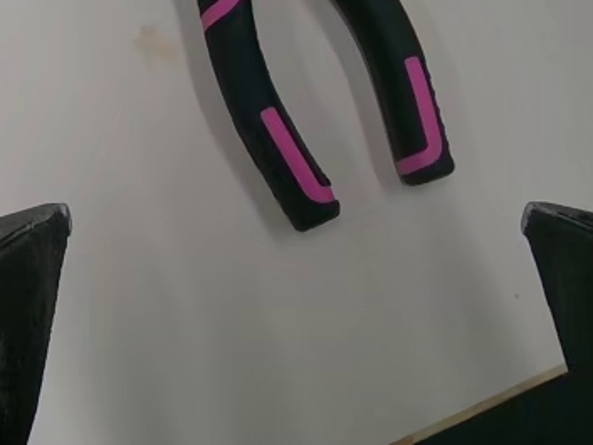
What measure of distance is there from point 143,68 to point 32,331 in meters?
0.106

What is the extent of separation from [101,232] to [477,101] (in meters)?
0.111

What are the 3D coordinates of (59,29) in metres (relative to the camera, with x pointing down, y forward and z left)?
(-0.052, 0.169, 0.063)

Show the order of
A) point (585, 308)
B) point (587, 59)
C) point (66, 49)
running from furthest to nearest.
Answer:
point (587, 59) → point (66, 49) → point (585, 308)

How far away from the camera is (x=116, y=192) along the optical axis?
16.8 centimetres

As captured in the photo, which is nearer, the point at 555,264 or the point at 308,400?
the point at 555,264

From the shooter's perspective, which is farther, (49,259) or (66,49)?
(66,49)

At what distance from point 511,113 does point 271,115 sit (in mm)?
75

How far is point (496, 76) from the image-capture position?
192 mm

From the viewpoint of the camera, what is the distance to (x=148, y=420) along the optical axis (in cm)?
16.7

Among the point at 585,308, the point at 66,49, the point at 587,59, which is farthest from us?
the point at 587,59

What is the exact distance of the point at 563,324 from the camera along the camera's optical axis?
0.096m

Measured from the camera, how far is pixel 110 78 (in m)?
0.170

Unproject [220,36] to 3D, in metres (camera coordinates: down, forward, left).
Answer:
(-0.046, 0.160, 0.018)

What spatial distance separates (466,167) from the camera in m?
0.189

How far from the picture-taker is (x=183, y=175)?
0.173 m

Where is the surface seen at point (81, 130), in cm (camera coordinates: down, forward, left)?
(-2.4, 16.8, 5.6)

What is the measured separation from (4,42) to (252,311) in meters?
0.097

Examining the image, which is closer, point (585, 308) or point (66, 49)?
point (585, 308)

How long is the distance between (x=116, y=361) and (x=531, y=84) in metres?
0.138

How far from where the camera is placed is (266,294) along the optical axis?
178 millimetres

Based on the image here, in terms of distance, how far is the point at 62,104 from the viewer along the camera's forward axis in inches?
6.59

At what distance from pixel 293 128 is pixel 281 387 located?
67 mm
